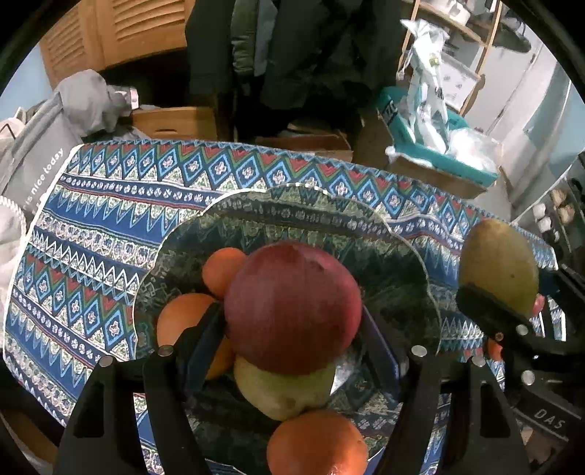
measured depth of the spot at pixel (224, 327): 9.6 cm
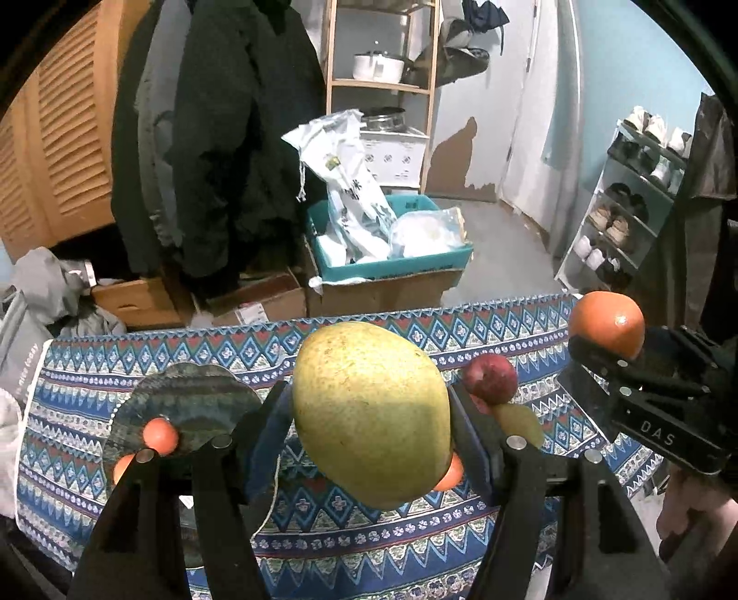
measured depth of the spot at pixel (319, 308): 64.4 cm
